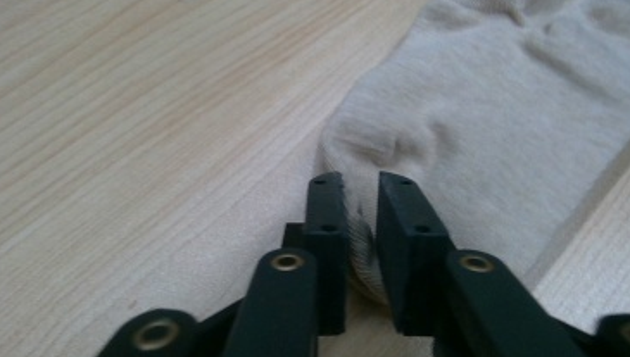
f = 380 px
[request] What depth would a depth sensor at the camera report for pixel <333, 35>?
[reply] 164 millimetres, roughly.
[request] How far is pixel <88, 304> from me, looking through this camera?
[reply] Estimated at 119 millimetres.
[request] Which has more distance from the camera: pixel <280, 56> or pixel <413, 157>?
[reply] Pixel <280, 56> is the more distant one.
